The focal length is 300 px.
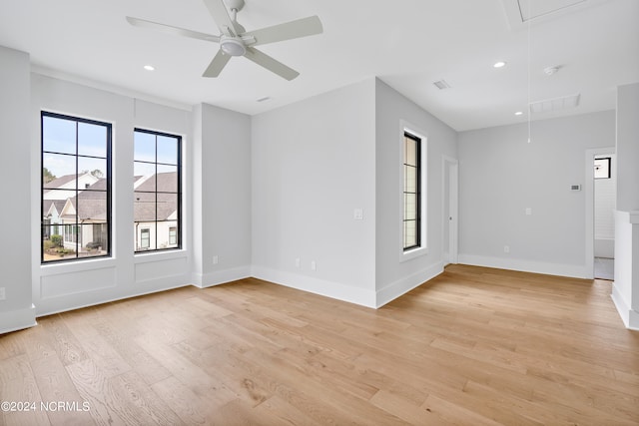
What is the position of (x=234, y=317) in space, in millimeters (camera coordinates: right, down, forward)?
(-967, 1188, 3393)

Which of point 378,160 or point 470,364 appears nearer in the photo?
point 470,364

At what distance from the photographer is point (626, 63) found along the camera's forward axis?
10.7 feet

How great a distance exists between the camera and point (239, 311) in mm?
3574

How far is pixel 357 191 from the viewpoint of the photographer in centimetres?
384

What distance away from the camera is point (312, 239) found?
438 cm

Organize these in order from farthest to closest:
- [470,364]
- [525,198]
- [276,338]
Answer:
[525,198] > [276,338] > [470,364]

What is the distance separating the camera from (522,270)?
5680 mm

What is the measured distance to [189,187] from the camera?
4738 millimetres

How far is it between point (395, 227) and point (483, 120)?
10.3 ft

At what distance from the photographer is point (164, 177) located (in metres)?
4.62

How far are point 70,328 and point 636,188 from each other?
6.72m

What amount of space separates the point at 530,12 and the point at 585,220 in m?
4.33

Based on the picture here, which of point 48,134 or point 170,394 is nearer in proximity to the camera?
point 170,394

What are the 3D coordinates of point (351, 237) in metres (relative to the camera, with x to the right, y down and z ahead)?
(0.42, 0.33, 3.91)

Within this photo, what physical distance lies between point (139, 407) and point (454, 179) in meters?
6.38

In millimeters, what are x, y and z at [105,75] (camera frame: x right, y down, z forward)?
(-2590, -1666, 3621)

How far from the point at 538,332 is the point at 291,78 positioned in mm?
3458

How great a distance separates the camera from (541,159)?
5520mm

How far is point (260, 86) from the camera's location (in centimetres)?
395

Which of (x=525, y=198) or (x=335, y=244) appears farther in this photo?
(x=525, y=198)

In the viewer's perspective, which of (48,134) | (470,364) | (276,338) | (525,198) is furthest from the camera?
(525,198)

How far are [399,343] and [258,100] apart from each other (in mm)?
3760
